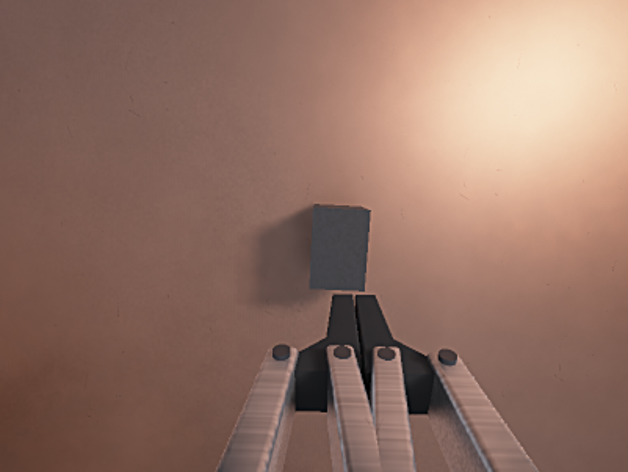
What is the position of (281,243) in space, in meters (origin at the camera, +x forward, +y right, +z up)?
(0.264, -0.025, -0.007)

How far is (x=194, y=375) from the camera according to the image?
0.28m

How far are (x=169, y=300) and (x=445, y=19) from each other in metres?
0.29

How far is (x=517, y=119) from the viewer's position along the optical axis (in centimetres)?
24.8

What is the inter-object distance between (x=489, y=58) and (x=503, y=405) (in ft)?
0.91

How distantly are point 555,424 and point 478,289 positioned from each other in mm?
145

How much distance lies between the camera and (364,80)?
0.25 meters

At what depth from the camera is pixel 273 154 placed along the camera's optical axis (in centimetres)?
25.5

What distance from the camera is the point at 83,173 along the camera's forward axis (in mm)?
259

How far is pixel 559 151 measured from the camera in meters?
0.25

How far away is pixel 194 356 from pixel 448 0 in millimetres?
326

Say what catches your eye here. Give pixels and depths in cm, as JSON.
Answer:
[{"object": "block", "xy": [339, 246], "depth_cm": 21.5}]

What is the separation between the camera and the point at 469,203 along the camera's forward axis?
10.11 inches

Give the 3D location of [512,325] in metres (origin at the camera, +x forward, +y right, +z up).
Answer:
(0.269, 0.164, -0.074)

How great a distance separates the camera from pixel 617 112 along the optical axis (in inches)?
9.68
